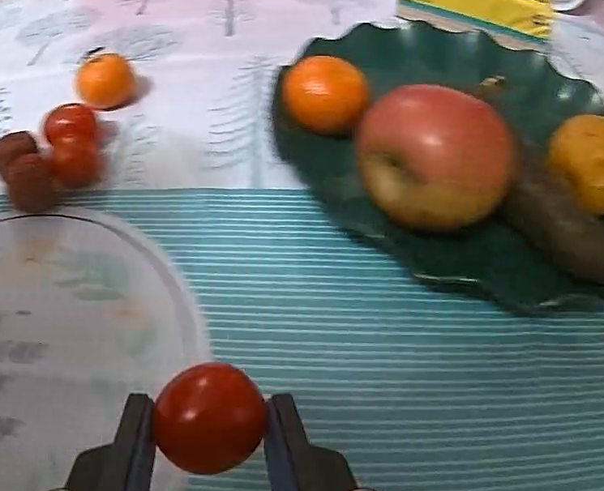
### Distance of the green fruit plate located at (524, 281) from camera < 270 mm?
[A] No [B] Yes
[B]

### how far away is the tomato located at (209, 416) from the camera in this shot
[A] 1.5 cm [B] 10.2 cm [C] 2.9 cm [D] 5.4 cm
[B]

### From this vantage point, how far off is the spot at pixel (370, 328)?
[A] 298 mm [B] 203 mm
[B]

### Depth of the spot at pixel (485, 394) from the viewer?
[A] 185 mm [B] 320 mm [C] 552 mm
[A]

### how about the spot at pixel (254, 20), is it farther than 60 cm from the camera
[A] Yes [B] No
[B]

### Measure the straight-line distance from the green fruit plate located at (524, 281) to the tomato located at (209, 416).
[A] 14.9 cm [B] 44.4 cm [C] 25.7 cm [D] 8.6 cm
[A]

